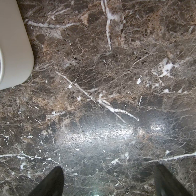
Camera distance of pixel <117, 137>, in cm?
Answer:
Maybe 25.0 cm.
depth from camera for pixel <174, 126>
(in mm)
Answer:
Depth: 221 mm.
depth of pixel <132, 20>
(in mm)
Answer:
197 mm.
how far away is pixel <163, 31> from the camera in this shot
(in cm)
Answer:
The camera is 19.1 cm from pixel <163, 31>.
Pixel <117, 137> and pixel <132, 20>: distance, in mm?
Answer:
About 193 mm, straight-line.
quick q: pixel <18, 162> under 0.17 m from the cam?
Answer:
No.
